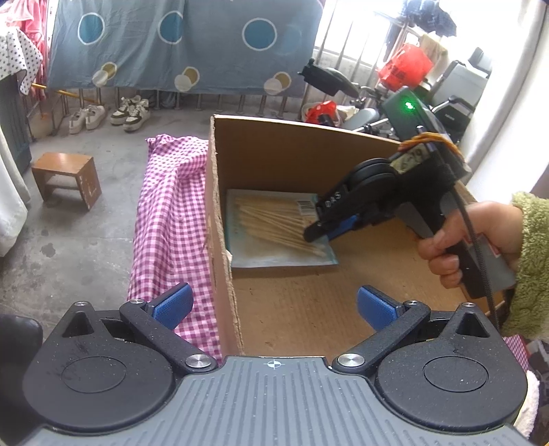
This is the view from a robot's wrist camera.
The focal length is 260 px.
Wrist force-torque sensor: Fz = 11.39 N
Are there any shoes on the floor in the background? Yes, there are.
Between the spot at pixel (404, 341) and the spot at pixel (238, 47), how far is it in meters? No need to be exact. The vector from the spot at pixel (238, 47) to the spot at pixel (404, 341) has a length of 1.61 m.
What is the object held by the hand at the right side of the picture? It is a black handheld power tool with a cord.
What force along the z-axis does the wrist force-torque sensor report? 11.39 N.
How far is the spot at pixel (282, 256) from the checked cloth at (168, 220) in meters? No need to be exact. A straight line from the spot at pixel (282, 256) to the checked cloth at (168, 220) would be 0.13 m long.
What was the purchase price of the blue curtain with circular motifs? The purchase price of the curtain cannot be determined from the photograph.
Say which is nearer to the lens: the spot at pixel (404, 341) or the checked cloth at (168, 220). For the spot at pixel (404, 341) versus the checked cloth at (168, 220), closer to the camera is the spot at pixel (404, 341).
